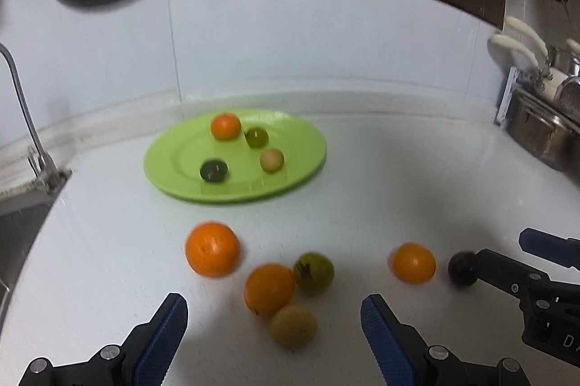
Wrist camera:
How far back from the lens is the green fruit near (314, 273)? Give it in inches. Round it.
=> 7 inches
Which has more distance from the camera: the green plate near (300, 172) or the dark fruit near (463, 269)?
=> The green plate
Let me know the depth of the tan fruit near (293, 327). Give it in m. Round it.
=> 0.15 meters
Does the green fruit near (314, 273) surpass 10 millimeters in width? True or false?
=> True
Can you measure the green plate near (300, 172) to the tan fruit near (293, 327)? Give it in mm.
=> 169 millimeters
